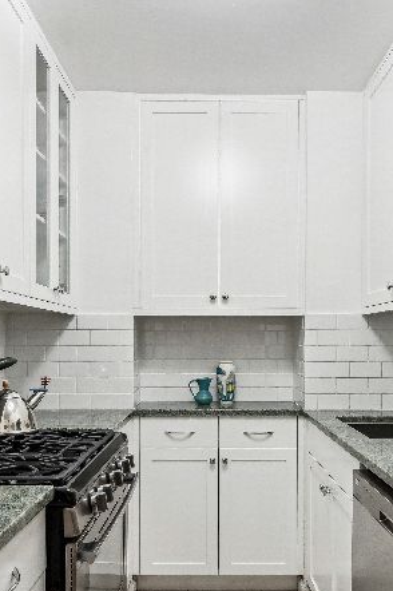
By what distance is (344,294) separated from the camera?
366cm

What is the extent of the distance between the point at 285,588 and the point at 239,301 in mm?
1503

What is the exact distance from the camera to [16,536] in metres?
1.35

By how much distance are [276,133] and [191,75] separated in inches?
21.7

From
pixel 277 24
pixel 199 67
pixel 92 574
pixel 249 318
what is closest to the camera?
pixel 92 574

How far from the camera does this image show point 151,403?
386 cm

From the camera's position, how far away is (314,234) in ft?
12.0

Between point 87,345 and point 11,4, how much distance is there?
1779 mm

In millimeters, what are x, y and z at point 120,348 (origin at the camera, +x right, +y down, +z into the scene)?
(-405, 287, 3719)

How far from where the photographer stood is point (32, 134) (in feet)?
9.08

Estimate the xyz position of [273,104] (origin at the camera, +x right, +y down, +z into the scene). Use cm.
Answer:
(41, -99, 371)

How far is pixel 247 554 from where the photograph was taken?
11.1ft

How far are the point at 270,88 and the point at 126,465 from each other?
218cm

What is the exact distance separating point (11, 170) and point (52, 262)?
750mm

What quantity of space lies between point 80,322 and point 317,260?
130cm

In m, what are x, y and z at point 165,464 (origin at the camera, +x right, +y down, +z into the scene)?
(-0.16, 0.85, 3.41)

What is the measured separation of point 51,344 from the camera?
374 centimetres

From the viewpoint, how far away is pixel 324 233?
365 cm

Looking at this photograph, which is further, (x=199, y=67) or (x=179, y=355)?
(x=179, y=355)

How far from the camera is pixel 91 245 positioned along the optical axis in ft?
12.1

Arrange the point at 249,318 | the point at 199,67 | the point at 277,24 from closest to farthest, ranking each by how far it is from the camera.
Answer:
the point at 277,24 → the point at 199,67 → the point at 249,318

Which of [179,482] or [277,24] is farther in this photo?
[179,482]
